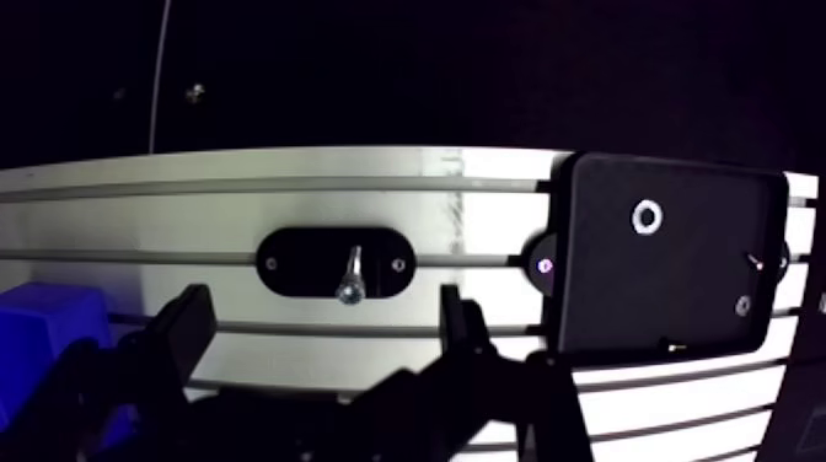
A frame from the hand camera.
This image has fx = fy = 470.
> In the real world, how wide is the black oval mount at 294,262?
4 cm
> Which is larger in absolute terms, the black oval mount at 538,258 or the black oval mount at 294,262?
the black oval mount at 294,262
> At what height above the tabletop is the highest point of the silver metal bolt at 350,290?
6 cm
